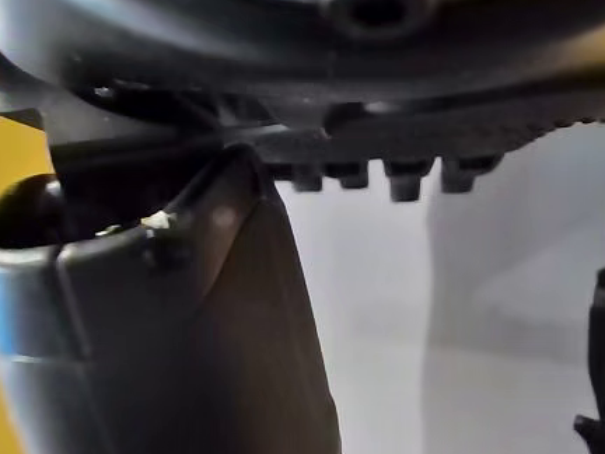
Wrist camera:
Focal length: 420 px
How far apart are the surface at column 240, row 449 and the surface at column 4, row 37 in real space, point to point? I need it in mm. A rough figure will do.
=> 71 millimetres.
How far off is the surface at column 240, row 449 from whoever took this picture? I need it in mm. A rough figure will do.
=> 63 millimetres.
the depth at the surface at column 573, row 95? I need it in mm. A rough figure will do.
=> 66 millimetres.
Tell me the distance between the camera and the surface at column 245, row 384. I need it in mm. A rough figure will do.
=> 64 millimetres.
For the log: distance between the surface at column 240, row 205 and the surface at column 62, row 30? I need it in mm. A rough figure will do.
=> 36 millimetres.
